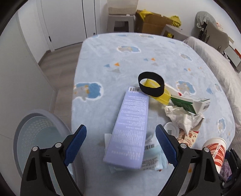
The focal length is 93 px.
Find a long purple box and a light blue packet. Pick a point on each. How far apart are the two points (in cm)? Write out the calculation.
Long purple box: pixel (131, 120), depth ≈ 12.7 cm
Light blue packet: pixel (152, 162), depth ≈ 12.0 cm
Difference in the image plane ≈ 8.0 cm
Depth difference = 12.7 - 12.0 = 0.7 cm
Straight-line distance = √(difference in the image plane² + depth difference²) = √(8.0² + 0.7²) = 8.0 cm
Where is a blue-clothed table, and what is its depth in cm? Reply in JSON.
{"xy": [120, 60], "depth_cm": 26.9}
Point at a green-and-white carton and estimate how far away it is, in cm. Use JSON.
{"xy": [191, 103], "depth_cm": 13.0}
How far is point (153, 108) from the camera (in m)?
0.198
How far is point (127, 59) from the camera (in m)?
0.274
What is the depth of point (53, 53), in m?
1.064
